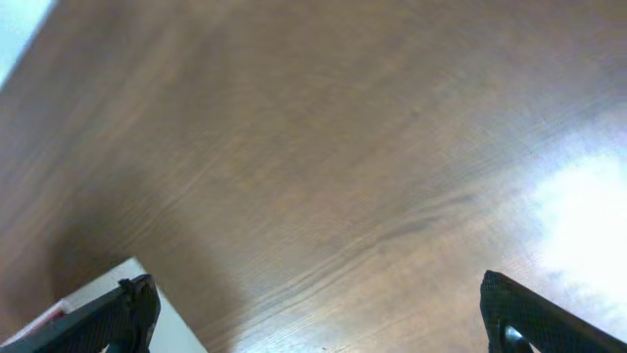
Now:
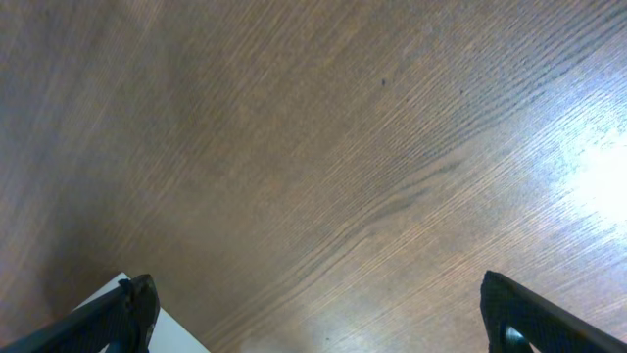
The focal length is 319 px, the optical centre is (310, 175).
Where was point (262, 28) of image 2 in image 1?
[310, 49]
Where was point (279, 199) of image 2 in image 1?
[300, 207]
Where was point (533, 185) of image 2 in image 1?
[538, 225]
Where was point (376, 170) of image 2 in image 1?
[396, 191]
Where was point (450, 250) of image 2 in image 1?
[454, 276]
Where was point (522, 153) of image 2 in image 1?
[532, 194]
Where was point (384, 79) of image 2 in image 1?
[415, 111]
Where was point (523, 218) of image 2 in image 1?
[525, 254]
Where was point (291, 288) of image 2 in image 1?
[296, 294]
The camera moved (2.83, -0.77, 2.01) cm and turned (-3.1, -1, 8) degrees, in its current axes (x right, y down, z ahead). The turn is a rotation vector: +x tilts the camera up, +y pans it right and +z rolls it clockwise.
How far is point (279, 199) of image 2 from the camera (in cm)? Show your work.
Match in image 1: (300, 207)
Lens distortion: small
Without the rotation = (300, 207) rotated by (3.1, 1, -8) degrees = (309, 190)
Shift in x = 309 - 279 = 30 px
Pixels from centre = 309 - 310 = -1 px
Depth = (focal length * move right - pixels from centre * move ahead) / shift = (319 * 2.83 - (-1) * 2.01) / 30 = (902.77 - (-2.01)) / 30 = 904.78 / 30 = 30.2 cm
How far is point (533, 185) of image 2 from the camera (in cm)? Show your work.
Match in image 1: (538, 225)
Lens distortion: small
Without the rotation = (538, 225) rotated by (3.1, 1, -8) degrees = (549, 175)
Shift in x = 549 - 533 = 16 px
Pixels from centre = 549 - 310 = 239 px
Depth = (focal length * move right - pixels from centre * move ahead) / shift = (319 * 2.83 - 239 * 2.01) / 16 = (902.77 - 480.39) / 16 = 422.38 / 16 = 26.4 cm
